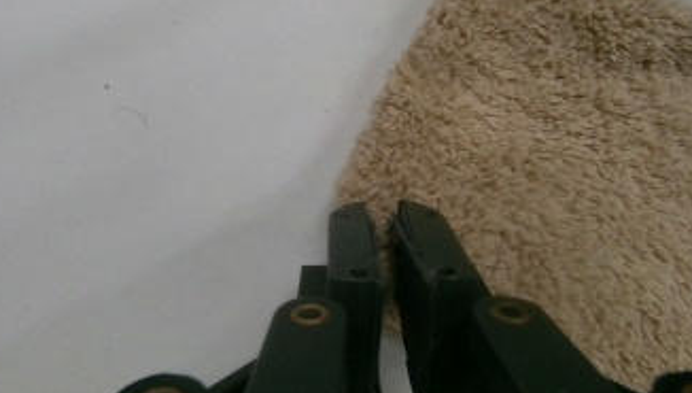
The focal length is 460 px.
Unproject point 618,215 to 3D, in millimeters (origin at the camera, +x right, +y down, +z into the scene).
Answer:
(75, 5, 128)

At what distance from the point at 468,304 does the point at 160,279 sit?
75mm

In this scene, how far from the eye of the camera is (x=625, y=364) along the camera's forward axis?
10.8 centimetres

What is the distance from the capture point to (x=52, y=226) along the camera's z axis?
0.361 feet

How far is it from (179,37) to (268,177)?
0.176 ft

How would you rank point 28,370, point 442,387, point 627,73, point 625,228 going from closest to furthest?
1. point 442,387
2. point 28,370
3. point 625,228
4. point 627,73

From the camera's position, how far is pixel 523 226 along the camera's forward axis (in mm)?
118

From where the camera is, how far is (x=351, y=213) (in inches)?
3.88

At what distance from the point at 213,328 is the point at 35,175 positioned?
2.35 inches

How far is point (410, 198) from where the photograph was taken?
4.60 inches

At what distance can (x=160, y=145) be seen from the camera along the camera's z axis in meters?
0.125

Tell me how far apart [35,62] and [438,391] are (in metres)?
0.133

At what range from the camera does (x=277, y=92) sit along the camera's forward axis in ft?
0.461

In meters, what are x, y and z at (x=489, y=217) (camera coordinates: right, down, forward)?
(0.036, 0.005, 0.117)

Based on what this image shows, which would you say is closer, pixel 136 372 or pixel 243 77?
pixel 136 372

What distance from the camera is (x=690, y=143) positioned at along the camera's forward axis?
0.482 ft

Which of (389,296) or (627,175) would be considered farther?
(627,175)

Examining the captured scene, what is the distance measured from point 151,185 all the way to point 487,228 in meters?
0.087

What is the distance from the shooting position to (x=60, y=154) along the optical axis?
0.118 m

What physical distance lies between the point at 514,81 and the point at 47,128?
137mm

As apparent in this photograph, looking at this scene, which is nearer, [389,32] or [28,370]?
[28,370]

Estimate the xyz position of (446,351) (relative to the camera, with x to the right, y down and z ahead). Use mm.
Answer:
(17, 26, 75)

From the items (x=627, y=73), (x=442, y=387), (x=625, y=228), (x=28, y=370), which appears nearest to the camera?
(x=442, y=387)
